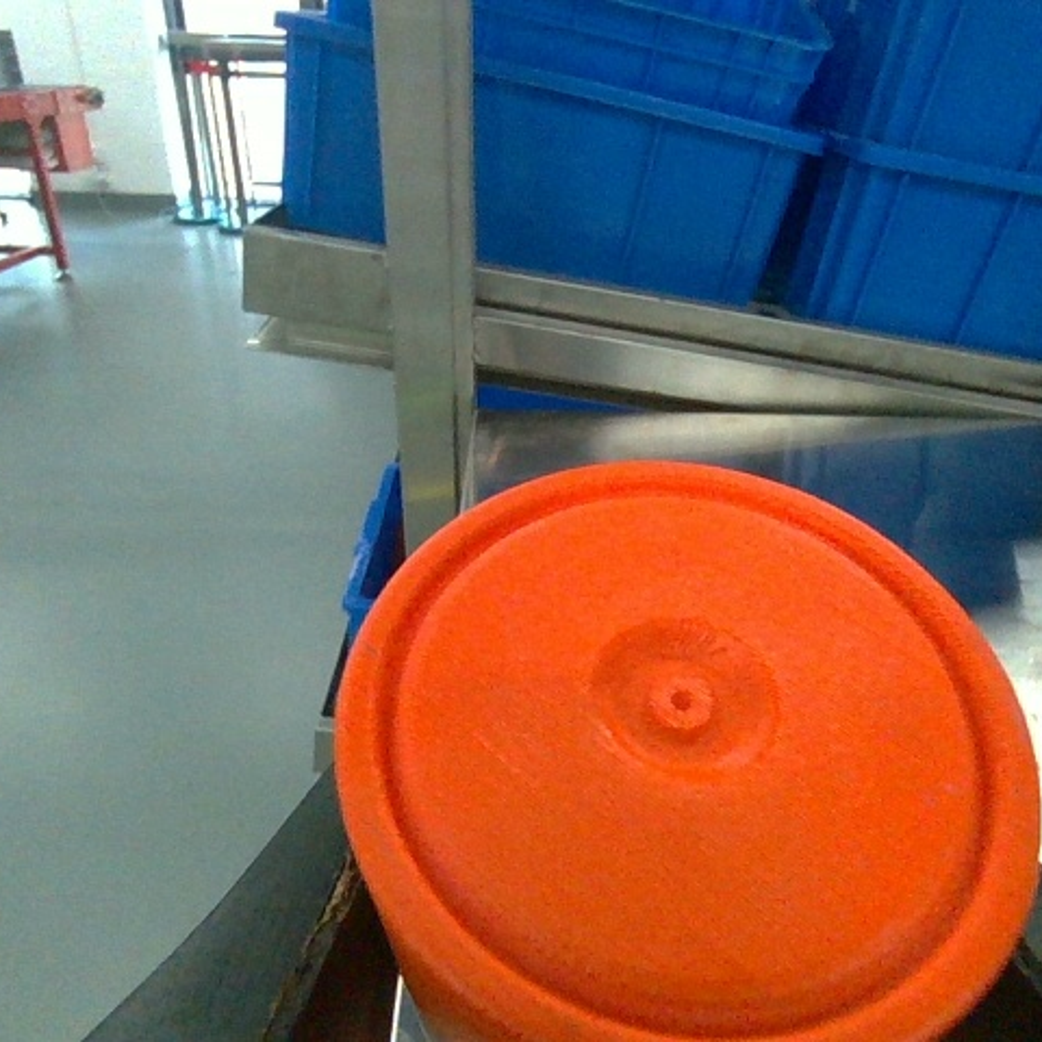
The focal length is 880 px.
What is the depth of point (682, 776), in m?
0.065
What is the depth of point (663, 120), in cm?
74.4
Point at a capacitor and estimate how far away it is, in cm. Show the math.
Pixel: (687, 739)
Edges: (337, 752), (1032, 752)
Apparent span = 1032 - 337 = 695 px
Real span: about 5.2 cm
Depth = focal length * real span / apparent span = 880 * 5.2 / 695 = 6.6 cm
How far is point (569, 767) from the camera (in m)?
0.065
